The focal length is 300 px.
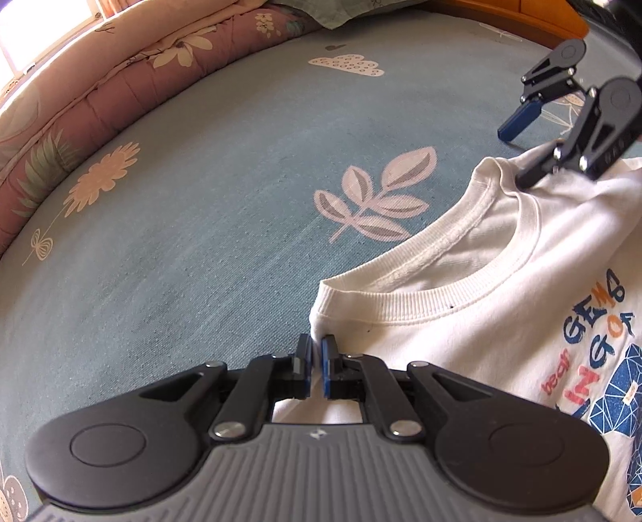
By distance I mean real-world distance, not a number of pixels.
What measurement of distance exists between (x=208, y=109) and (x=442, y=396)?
43.4 centimetres

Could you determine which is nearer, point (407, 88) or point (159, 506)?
point (159, 506)

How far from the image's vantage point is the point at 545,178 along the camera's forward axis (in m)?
0.172

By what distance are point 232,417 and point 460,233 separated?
0.533 ft

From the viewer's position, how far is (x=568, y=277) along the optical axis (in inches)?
5.36

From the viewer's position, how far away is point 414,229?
0.631 ft

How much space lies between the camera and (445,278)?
0.161 m

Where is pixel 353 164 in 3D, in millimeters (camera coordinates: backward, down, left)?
(-235, -88, -29)

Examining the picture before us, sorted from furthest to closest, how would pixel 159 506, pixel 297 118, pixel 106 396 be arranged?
pixel 297 118, pixel 106 396, pixel 159 506

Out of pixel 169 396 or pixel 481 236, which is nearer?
pixel 169 396

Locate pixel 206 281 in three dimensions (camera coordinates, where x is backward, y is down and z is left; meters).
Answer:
(-0.201, 0.007, 0.079)

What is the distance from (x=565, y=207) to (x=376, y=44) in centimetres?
43.6

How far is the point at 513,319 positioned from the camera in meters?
0.137

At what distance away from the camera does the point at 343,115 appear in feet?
0.918

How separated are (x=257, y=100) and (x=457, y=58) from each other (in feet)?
1.058

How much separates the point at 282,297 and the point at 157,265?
0.115m

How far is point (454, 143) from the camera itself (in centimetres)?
23.3

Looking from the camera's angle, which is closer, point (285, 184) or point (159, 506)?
point (159, 506)

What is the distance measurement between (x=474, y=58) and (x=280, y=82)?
0.321 meters

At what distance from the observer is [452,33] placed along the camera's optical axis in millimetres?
425

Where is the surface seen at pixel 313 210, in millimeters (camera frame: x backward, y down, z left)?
(-216, -45, 3)

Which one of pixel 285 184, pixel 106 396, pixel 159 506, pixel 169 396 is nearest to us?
pixel 159 506

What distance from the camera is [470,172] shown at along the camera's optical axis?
212 millimetres
